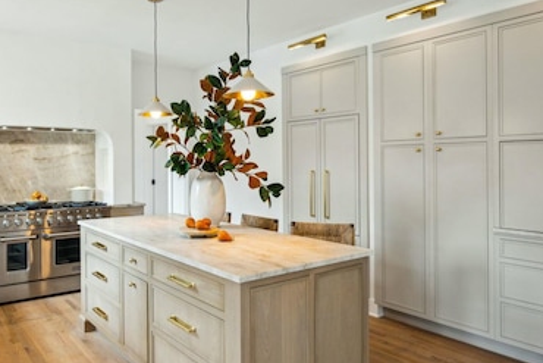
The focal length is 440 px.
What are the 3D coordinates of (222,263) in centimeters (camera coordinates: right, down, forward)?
(-24, 38, 207)

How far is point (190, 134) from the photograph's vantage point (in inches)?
106

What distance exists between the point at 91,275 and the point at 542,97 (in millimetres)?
3436

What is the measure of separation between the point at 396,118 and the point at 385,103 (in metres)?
0.17

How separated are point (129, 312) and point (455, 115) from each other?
2851 millimetres

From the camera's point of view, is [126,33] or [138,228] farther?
[126,33]

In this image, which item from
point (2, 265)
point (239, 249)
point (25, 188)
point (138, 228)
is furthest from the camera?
point (25, 188)

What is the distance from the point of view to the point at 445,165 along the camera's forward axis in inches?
150

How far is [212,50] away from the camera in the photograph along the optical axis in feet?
17.6

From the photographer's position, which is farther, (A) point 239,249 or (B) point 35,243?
(B) point 35,243

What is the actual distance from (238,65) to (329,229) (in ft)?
4.60

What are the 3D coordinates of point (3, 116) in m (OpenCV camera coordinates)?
(-2.76, -0.66, 4.18)

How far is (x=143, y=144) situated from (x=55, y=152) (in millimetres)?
1339

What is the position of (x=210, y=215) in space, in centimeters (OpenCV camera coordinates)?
(-41, 22, 286)

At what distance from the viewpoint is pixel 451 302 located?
379 centimetres

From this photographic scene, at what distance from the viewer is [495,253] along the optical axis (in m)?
3.56

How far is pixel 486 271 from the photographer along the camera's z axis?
3.61 metres

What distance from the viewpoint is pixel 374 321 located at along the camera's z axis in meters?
4.21

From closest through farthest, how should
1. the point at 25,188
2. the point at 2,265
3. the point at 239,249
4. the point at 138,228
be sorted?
the point at 239,249 < the point at 138,228 < the point at 2,265 < the point at 25,188

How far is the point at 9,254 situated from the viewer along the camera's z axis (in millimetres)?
4096

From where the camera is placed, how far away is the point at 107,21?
404 cm

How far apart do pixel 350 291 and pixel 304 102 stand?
2734 mm
